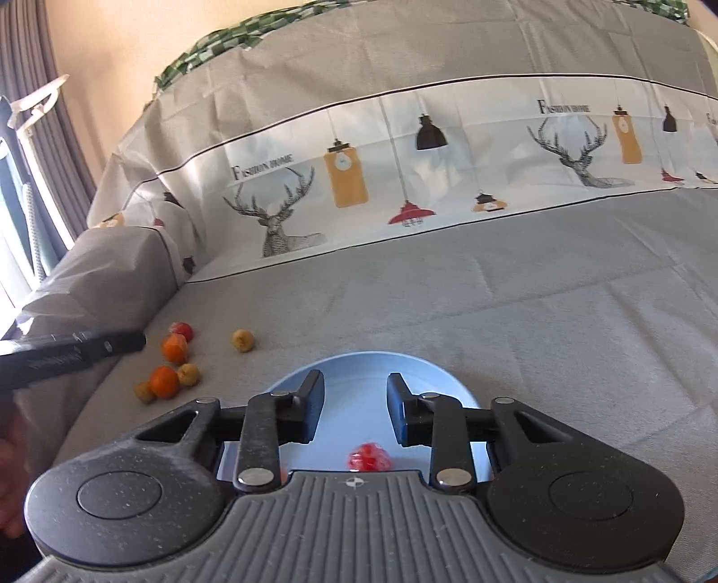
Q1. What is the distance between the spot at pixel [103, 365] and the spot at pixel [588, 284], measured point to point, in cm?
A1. 62.2 cm

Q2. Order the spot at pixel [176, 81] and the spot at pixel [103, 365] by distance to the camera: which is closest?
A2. the spot at pixel [103, 365]

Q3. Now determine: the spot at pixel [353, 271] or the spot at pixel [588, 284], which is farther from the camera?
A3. the spot at pixel [353, 271]

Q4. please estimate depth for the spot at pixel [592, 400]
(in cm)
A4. 21.0 cm

